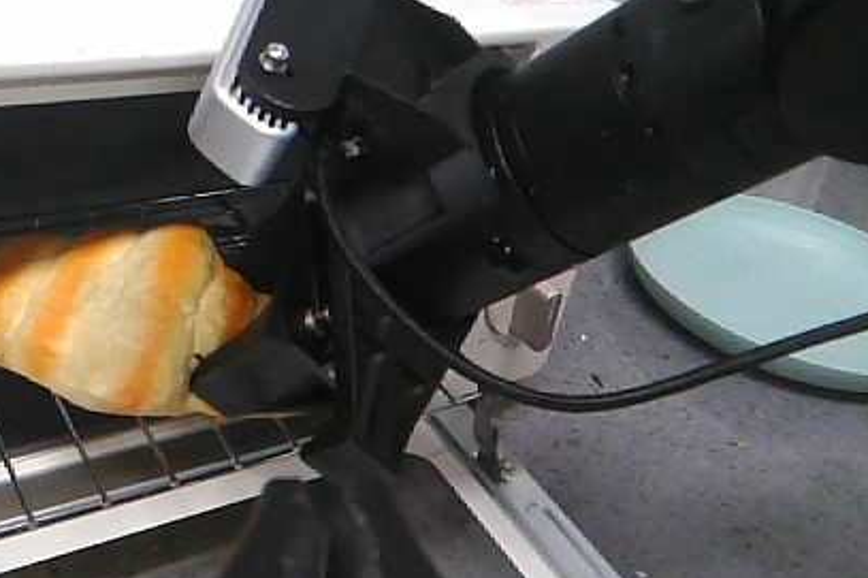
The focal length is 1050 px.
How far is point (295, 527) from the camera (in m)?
0.097
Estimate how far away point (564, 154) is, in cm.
25.9
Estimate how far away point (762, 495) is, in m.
0.486
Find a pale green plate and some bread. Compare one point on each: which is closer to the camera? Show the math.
Pale green plate: at (751, 271), depth ≈ 65.7 cm
Bread: at (107, 314), depth ≈ 33.6 cm
Compare the depths: 33.6 < 65.7
Closer to the camera: bread
